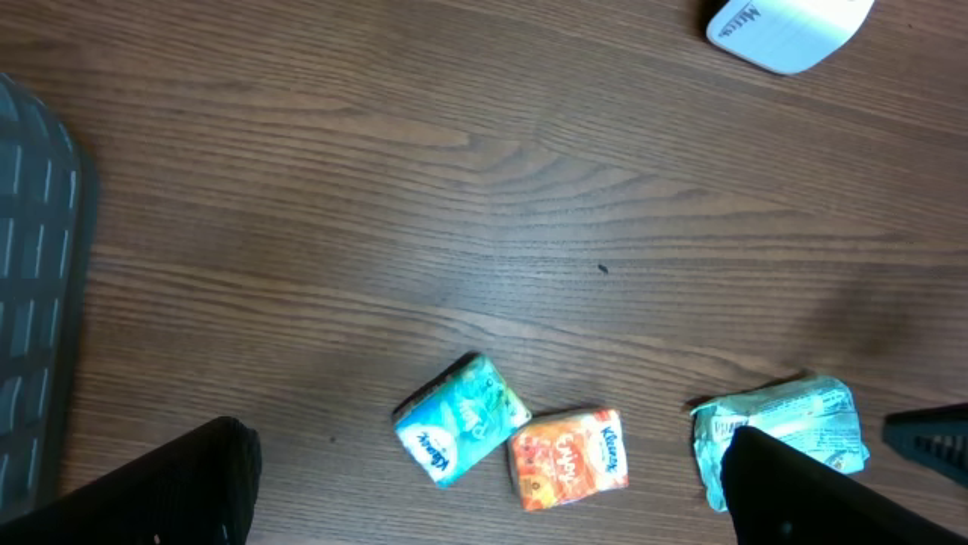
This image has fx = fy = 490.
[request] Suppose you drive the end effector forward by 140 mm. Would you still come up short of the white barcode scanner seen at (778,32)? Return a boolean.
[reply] True
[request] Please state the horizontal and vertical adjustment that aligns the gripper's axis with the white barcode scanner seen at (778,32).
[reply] 20.6 cm to the right, 7.4 cm up
